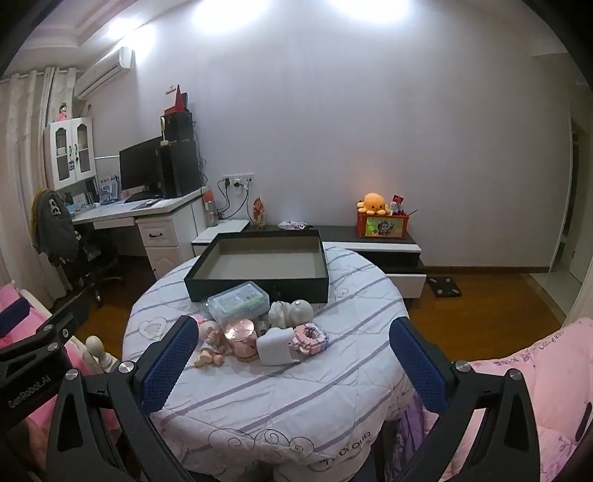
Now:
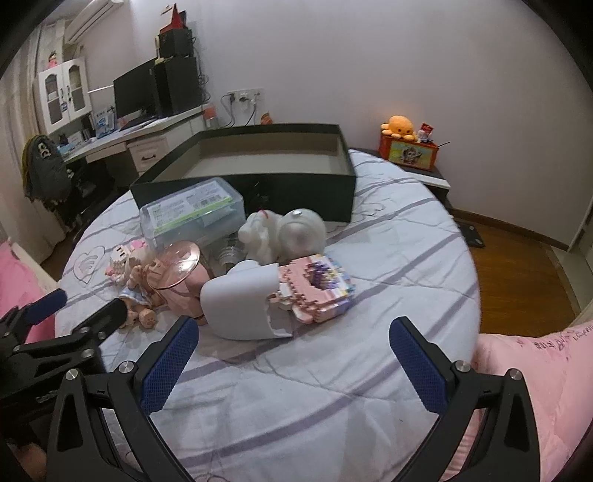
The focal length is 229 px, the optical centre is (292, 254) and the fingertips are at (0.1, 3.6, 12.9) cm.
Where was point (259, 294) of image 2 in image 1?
[285, 342]
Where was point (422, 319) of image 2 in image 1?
[367, 349]
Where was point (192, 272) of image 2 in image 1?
[252, 334]
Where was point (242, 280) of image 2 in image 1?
[276, 336]
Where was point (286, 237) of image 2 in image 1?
[292, 315]
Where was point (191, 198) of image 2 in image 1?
[239, 294]
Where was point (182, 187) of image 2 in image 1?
[230, 287]
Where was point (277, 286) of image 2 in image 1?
[292, 338]
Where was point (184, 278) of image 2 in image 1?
[247, 336]
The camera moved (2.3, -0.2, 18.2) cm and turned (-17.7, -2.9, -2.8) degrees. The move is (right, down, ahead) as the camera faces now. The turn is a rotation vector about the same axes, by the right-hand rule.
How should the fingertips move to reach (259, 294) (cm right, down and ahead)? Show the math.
Same point in image 1: (285, 342)
Lens distortion: small
Corrected for the turn = (285, 342) rotated by (17.7, 2.9, 2.8) degrees = (294, 267)
Disparity in x = 294 - 259 = 35 px
Pixels from centre = 294 - 292 = 2 px
Depth = (focal length * move right - pixels from centre * move ahead) / disparity = (229 * 2.3 - 2 * 18.2) / 35 = (526.7 - 36.4) / 35 = 490.3 / 35 = 14.0 cm
Right of the camera = (x - centre x) * depth / focal length = (259 - 292) * 14.0 / 229 = -2.0 cm
Down from the camera = (y - centre y) * depth / focal length = (294 - 254) * 14.0 / 229 = 2.4 cm
Offset = (right, down, depth) - fingertips = (-2.0, 2.4, 14.0) - (0.1, 3.6, 12.9) = (-2.1, -1.2, 1.1) cm
Between the fingers? maybe
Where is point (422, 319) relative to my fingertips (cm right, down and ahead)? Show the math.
Same point in image 1: (367, 349)
Lens distortion: too large to triangulate
Depth ~ 15.4 cm
Right of the camera ~ 10.3 cm
Down from the camera ~ 5.1 cm
Offset = (right, down, depth) - fingertips = (10.3, 5.1, 15.4) - (0.1, 3.6, 12.9) = (10.2, 1.5, 2.5) cm
Between the fingers? no
